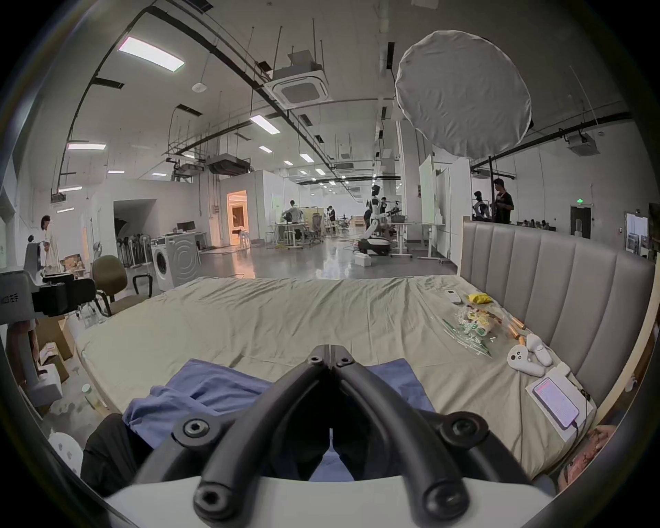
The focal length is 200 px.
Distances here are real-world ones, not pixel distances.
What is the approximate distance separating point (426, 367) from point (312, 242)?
6.216 metres

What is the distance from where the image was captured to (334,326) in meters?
0.665

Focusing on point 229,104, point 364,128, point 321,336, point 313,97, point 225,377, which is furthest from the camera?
point 364,128

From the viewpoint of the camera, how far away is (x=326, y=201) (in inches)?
291.62

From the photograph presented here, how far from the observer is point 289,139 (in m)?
6.508

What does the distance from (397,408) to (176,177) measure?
9.225 meters

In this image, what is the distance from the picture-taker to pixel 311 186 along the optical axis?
7.388 metres

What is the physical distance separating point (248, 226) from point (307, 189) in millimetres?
2756

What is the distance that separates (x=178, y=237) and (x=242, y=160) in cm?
567.4

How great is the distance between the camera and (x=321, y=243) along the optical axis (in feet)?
21.405

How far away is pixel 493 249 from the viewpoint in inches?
27.20

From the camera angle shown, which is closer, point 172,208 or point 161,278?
point 161,278

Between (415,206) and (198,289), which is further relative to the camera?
(415,206)

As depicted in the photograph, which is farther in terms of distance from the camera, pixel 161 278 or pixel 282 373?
pixel 161 278

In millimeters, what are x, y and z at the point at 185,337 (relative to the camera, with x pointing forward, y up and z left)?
(565, -271, 538)

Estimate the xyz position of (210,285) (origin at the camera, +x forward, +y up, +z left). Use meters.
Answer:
(1.155, -0.143, 0.804)

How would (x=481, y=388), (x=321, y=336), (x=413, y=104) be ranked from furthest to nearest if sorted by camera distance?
(x=413, y=104), (x=321, y=336), (x=481, y=388)

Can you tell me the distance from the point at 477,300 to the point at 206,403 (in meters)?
1.009

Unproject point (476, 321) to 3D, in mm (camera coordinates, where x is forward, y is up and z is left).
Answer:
(503, -186, -477)

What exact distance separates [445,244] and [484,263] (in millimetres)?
3023

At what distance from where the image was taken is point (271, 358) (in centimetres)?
49.8

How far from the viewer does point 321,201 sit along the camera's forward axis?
7417 mm

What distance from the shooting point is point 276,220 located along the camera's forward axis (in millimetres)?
7585
